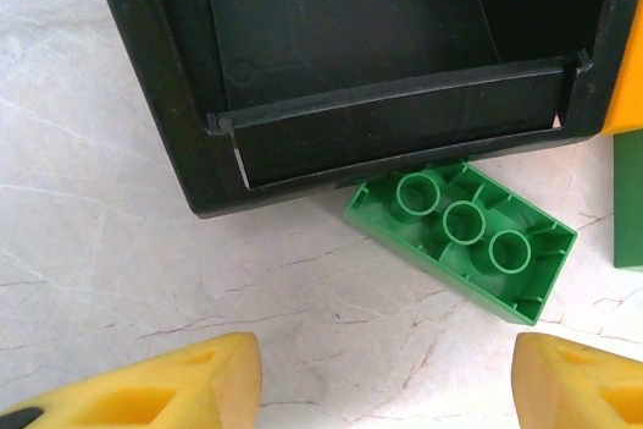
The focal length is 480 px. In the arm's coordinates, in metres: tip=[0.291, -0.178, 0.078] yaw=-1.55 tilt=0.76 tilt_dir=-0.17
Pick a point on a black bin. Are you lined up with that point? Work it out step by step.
Black bin: at (452, 27)
Spot straight below the gripper: (353, 346)
Gap right in the image: about 0.034 m
Gap up in the image: about 0.111 m
Image right, in the arm's axes = (cos(yaw), sin(yaw)) = (cos(-1.55), sin(-1.55)) = (0.021, -1.000)
Image up, in the arm's axes = (-sin(yaw), cos(yaw)) = (1.000, 0.021)
Move = gap right * image right + gap up * image up = 0.034 * (0.021, -1.000) + 0.111 * (1.000, 0.021) = (0.112, -0.032) m
New position = tip + move = (0.291, -0.178) + (0.112, -0.032) = (0.403, -0.210) m
Length of the move = sqrt(0.112^2 + (-0.032)^2) = 0.116 m
Lined up (within 0.02 m)? 0.116 >= 0.02, so no
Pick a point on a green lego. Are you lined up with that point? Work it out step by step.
Green lego: at (448, 219)
Spot straight below the gripper: (353, 346)
Gap right in the image: about 0.027 m
Gap up in the image: about 0.037 m
Image right, in the arm's axes = (cos(yaw), sin(yaw)) = (cos(-1.55), sin(-1.55)) = (0.021, -1.000)
Image up, in the arm's axes = (-sin(yaw), cos(yaw)) = (1.000, 0.021)
Move = gap right * image right + gap up * image up = 0.027 * (0.021, -1.000) + 0.037 * (1.000, 0.021) = (0.038, -0.026) m
New position = tip + move = (0.291, -0.178) + (0.038, -0.026) = (0.329, -0.204) m
Length of the move = sqrt(0.038^2 + (-0.026)^2) = 0.046 m
Lined up (within 0.02 m)? 0.046 >= 0.02, so no
